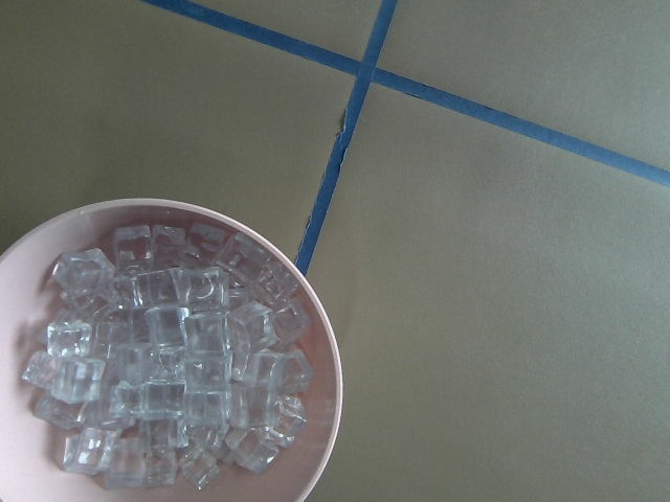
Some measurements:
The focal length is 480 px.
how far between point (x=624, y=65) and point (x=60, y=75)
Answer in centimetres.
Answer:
Estimated: 39 centimetres.
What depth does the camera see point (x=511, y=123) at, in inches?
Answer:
It's 13 inches away.
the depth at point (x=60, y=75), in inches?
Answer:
Close to 13 inches.
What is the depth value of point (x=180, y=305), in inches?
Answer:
Its depth is about 11 inches.
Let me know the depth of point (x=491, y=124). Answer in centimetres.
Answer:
I'd estimate 34 centimetres.
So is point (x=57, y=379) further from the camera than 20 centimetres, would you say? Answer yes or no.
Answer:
Yes.
